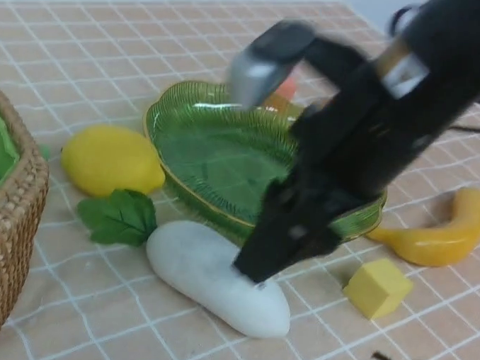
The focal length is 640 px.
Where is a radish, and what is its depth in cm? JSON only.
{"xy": [192, 254], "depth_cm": 49.9}
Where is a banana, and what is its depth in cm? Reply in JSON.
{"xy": [437, 246], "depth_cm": 64.2}
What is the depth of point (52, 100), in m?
0.696
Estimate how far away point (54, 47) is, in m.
0.786
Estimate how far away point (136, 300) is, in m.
0.514
